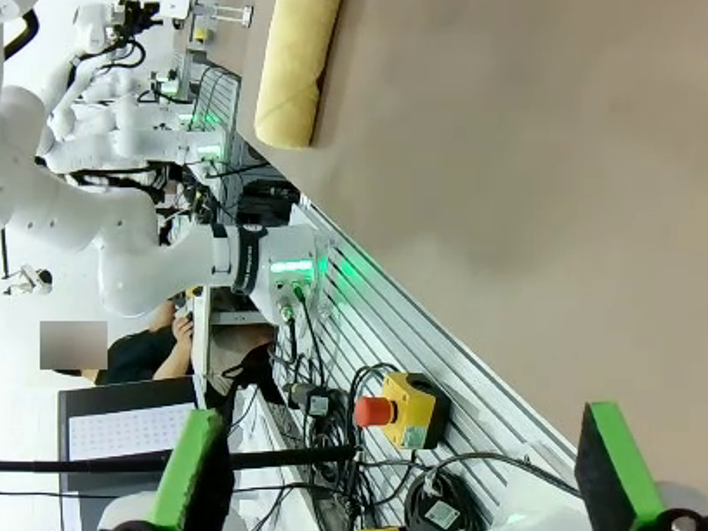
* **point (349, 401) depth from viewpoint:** 99.3 centimeters
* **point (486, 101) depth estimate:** 44.7 centimeters
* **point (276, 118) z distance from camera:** 77.0 centimeters
